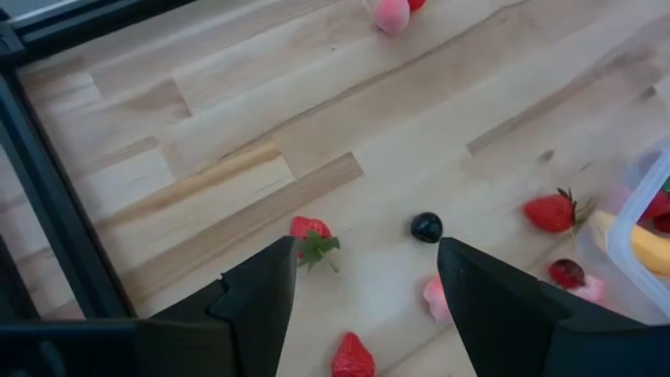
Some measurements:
Swiping the strawberry located at x=566, y=272 toward the gripper: left or right, from the camera's view? -> Left.
Would the left arm have the shorter reach to the banana, if arms stood at the photo's left and right edges? -> No.
